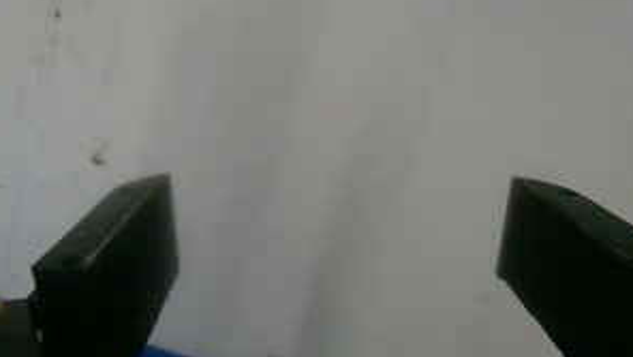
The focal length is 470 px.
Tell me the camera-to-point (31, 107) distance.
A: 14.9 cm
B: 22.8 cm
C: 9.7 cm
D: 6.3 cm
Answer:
B: 22.8 cm
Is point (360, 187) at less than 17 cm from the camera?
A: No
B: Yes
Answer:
A: No
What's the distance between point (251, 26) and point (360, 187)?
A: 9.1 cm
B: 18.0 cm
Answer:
A: 9.1 cm
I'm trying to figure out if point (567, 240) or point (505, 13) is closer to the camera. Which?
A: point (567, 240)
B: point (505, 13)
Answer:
A: point (567, 240)
